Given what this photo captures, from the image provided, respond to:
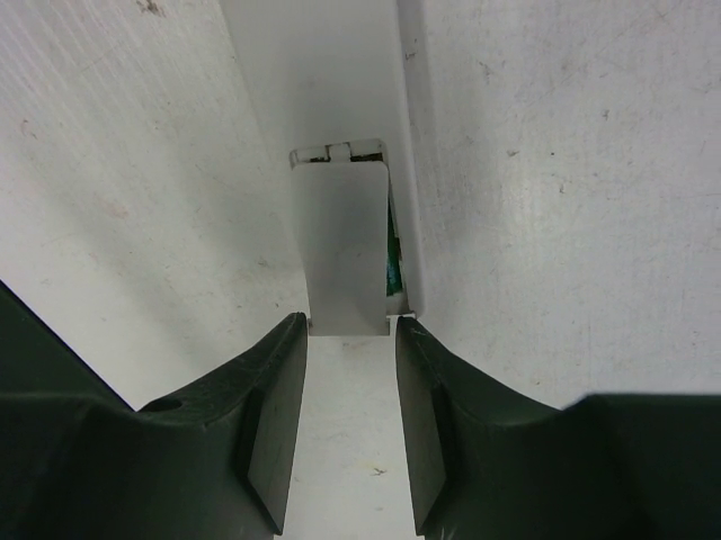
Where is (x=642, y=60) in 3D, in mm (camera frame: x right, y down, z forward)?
(70, -51, 108)

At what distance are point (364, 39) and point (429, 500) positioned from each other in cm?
9.2

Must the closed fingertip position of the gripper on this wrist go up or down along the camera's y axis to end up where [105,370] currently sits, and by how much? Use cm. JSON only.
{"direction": "down", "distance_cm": 2.9}

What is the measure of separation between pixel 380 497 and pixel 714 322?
195 mm

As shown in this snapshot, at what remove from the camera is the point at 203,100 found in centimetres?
12.3

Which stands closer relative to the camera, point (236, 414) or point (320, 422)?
point (236, 414)

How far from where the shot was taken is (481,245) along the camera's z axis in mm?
145

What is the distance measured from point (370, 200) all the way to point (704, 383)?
16.6cm

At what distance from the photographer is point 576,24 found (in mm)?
104

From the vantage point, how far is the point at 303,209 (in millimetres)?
116

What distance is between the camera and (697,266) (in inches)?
5.67

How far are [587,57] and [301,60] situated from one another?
0.071 meters

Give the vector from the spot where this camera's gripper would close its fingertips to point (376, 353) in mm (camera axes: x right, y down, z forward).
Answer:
(11, 16, 33)

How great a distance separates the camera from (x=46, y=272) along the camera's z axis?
16.9cm

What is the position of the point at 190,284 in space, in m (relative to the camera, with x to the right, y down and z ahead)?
(-0.063, 0.006, 0.167)

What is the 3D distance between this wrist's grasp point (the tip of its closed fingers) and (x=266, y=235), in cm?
4.1

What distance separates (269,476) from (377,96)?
83mm

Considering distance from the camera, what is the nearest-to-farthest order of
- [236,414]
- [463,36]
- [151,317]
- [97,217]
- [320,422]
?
[236,414] < [463,36] < [97,217] < [151,317] < [320,422]

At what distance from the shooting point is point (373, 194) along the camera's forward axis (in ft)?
0.368

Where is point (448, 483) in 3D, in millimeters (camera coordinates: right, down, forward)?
(14, 33, 68)

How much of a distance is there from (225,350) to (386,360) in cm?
6.9

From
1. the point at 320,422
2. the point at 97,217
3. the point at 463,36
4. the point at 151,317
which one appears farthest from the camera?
the point at 320,422

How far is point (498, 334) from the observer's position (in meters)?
0.170

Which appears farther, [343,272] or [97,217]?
[97,217]

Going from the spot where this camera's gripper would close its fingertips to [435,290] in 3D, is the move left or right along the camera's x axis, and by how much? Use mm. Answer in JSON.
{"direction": "right", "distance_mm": 31}

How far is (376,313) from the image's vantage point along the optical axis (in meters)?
0.136

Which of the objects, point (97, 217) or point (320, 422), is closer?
point (97, 217)
